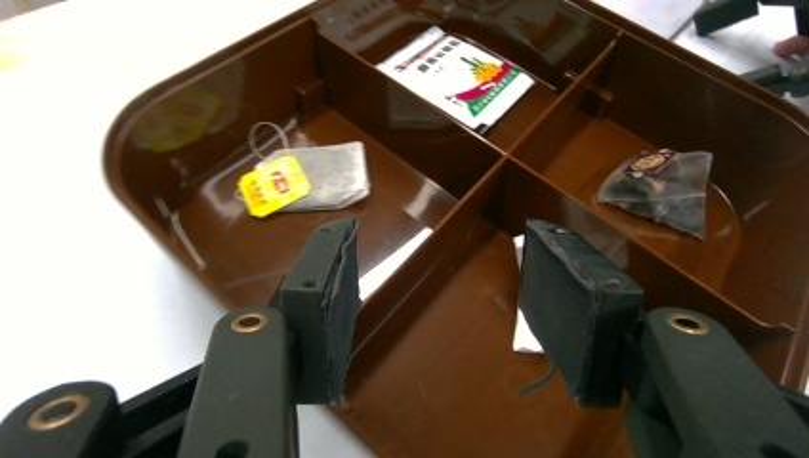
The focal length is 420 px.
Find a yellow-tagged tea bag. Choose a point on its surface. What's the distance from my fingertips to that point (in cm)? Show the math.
Where the fingertips would meet: at (440, 256), depth ≈ 11.4 cm
Yellow-tagged tea bag: at (273, 186), depth ≈ 21.2 cm
Ahead = object depth - fingertip depth = 21.2 - 11.4 = 9.8 cm
Right of the fingertips ≈ -7.7 cm
Down from the fingertips ≈ -3.0 cm
Distance = √(ahead² + right² + down²) = √(9.8² + (-7.7)² + (-3.0)²) = 12.8 cm
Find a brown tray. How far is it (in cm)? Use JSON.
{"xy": [628, 98], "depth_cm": 25.4}
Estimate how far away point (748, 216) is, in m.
0.231
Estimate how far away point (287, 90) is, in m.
0.229
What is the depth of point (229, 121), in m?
0.210
